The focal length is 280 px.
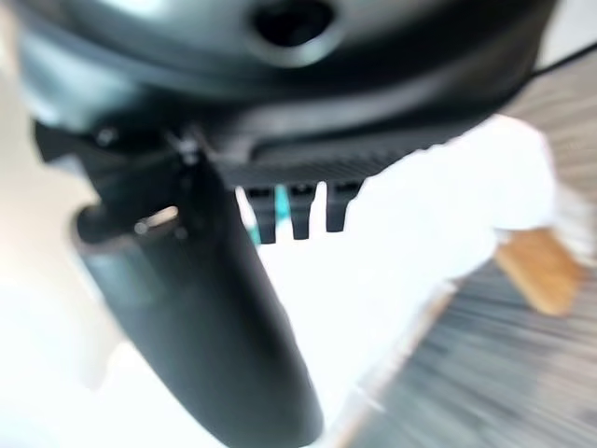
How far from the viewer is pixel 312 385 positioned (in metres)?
0.10

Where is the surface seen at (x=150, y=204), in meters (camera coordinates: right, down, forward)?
(-0.033, -0.006, 0.063)

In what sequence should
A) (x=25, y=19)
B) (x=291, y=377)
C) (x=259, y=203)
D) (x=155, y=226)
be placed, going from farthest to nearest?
(x=259, y=203) → (x=291, y=377) → (x=155, y=226) → (x=25, y=19)

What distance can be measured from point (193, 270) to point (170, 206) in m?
0.01

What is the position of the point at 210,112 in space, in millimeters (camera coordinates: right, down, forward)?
(-16, -22, 50)

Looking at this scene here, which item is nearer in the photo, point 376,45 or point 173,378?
point 376,45

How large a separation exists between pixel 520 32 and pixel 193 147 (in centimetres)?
6.1

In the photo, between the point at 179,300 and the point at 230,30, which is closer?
the point at 230,30

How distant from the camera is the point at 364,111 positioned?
0.05 m

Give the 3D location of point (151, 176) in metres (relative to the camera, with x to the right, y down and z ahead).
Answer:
(-0.031, -0.012, 0.060)

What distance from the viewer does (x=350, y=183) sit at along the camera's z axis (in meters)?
0.11

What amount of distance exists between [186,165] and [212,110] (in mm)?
19

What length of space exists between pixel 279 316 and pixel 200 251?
1.22 inches

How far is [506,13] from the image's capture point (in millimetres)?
40

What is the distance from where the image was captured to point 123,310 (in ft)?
0.20

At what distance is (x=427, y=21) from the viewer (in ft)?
0.13

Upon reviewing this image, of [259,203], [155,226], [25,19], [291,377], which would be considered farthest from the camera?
[259,203]

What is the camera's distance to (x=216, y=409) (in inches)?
2.90

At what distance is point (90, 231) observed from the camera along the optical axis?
0.06 m

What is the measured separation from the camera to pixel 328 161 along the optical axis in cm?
6.1

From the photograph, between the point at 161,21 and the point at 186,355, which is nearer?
the point at 161,21
